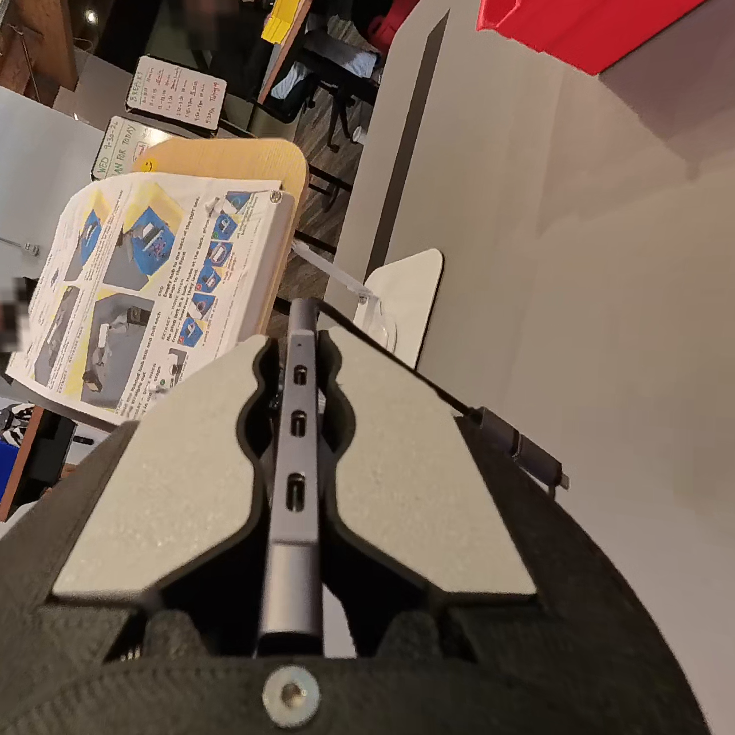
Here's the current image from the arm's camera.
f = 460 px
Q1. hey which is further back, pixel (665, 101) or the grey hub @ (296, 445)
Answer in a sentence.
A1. Of pixel (665, 101) and the grey hub @ (296, 445), the one farther from the camera is pixel (665, 101).

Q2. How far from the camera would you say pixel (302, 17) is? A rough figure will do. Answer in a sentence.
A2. Along the camera's viewing axis, pixel (302, 17) is 205 cm out.

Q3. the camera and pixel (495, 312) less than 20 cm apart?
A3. No.

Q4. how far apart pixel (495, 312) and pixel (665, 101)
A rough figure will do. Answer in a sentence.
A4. Measured point to point, pixel (495, 312) and pixel (665, 101) are 17 cm apart.

